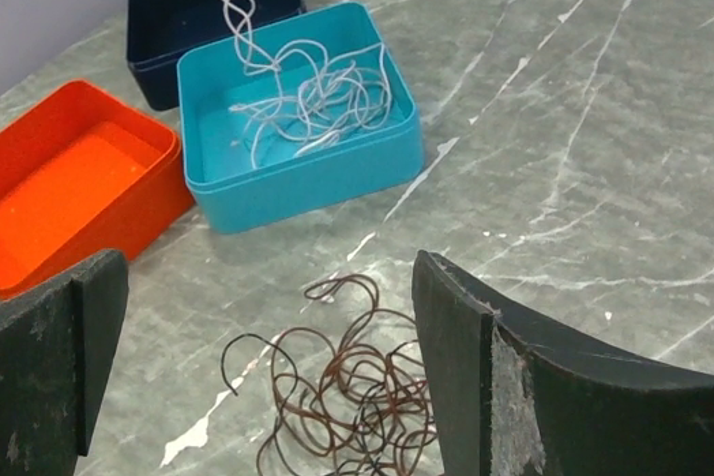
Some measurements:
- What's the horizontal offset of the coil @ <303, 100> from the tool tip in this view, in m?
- Right by 0.015 m
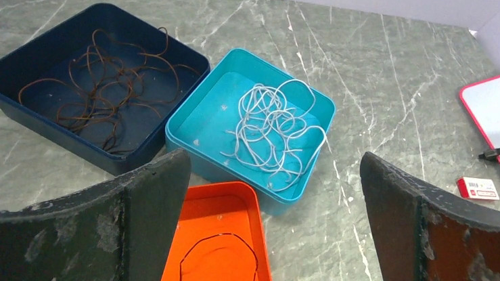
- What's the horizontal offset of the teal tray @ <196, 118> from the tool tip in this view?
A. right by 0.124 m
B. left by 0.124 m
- B.
